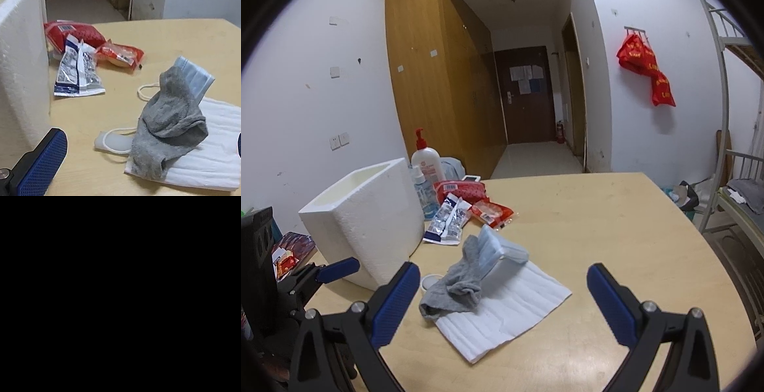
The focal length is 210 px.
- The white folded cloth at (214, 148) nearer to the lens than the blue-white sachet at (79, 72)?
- yes
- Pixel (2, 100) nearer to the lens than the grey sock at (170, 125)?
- yes
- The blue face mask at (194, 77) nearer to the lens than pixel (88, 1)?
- yes
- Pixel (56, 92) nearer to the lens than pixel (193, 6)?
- yes
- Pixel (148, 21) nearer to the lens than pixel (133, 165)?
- no
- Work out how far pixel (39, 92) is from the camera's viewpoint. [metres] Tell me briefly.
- Roughly 0.206 metres from the viewpoint.
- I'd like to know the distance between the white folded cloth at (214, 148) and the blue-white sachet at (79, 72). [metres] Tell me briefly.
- Close to 0.222 metres.
